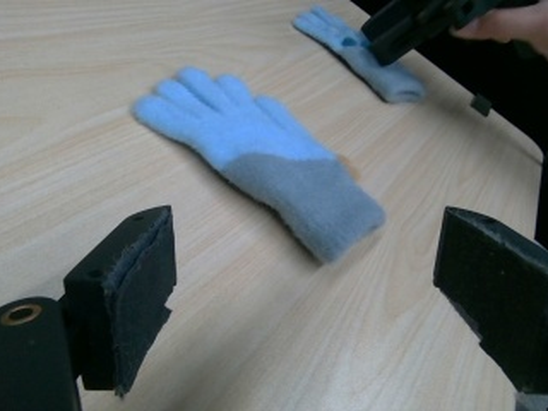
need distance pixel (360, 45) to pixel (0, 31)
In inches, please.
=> 10.3 inches
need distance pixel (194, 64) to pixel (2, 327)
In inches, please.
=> 8.0 inches
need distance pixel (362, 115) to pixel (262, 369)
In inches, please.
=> 8.1 inches
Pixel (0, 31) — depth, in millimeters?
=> 179 millimeters
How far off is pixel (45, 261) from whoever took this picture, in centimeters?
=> 12.3 centimeters
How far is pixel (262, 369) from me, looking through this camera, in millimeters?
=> 130 millimeters
